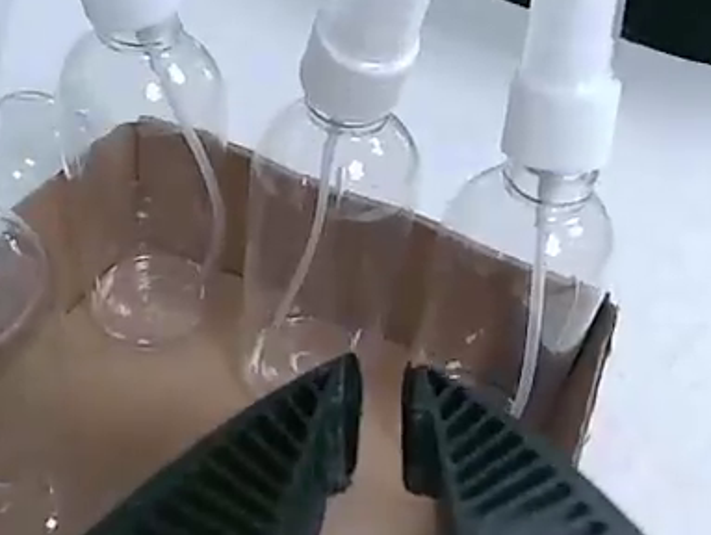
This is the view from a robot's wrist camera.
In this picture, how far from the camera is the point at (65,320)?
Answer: 0.269 metres
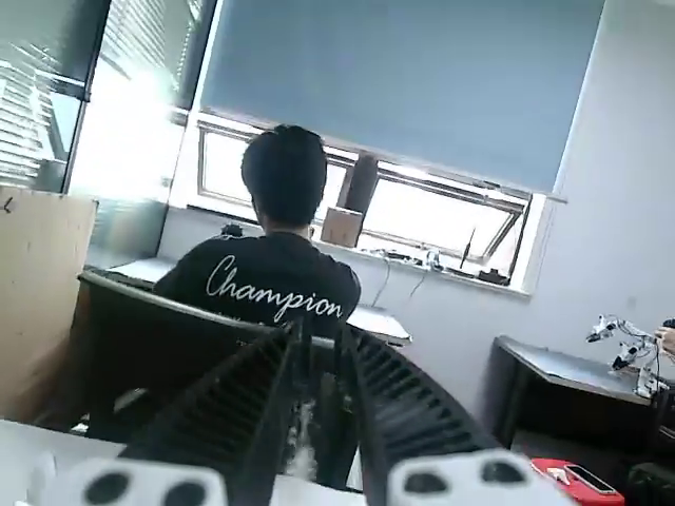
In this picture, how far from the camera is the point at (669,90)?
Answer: 2.279 metres
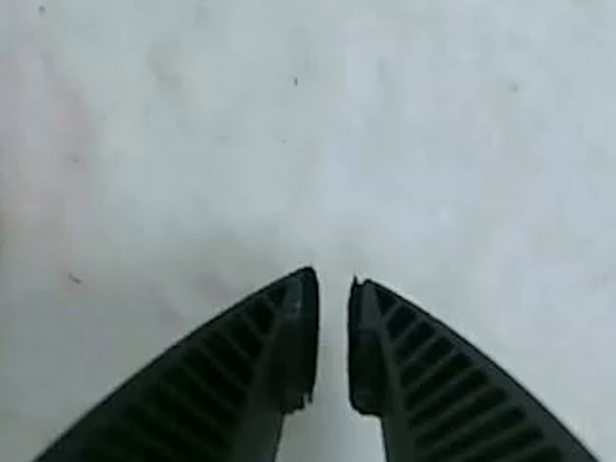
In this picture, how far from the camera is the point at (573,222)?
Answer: 0.159 metres
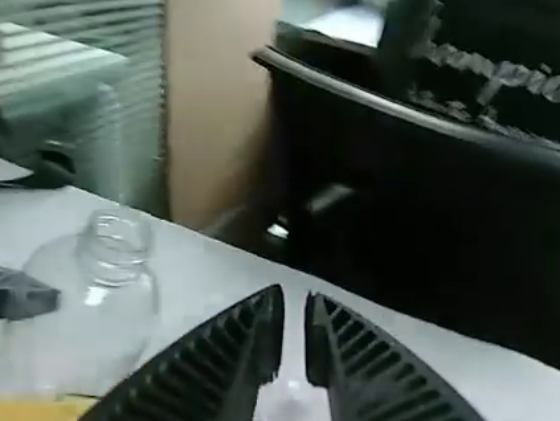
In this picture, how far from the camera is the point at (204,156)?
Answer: 1.319 metres
